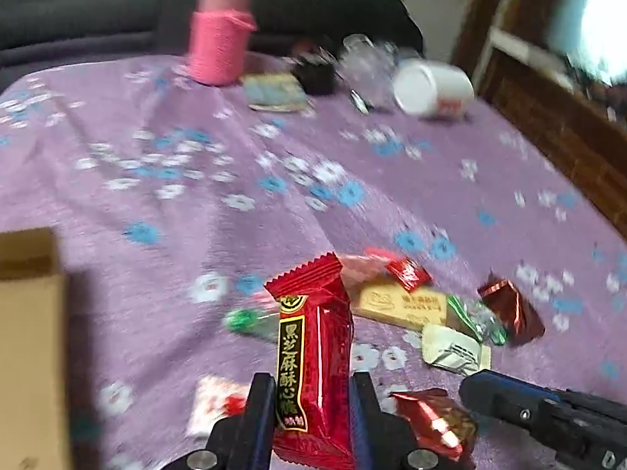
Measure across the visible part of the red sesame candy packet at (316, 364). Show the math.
Physical size ≈ 2.4 cm
Edges: (276, 367), (350, 363)
Apparent size = √((350 − 276)² + (367 − 363)²) = 74 px
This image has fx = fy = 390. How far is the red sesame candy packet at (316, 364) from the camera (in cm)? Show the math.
Depth = focal length × physical size ÷ apparent size = 390 × 2.4 ÷ 74 = 12.6 cm
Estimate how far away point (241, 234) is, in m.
0.296
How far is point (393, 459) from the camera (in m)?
0.080
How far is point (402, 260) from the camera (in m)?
0.293
